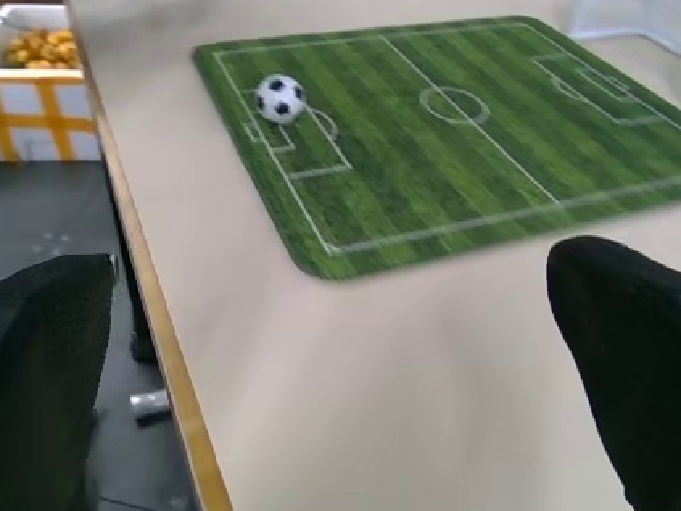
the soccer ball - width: 2.2 centimetres
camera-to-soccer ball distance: 29.3 centimetres
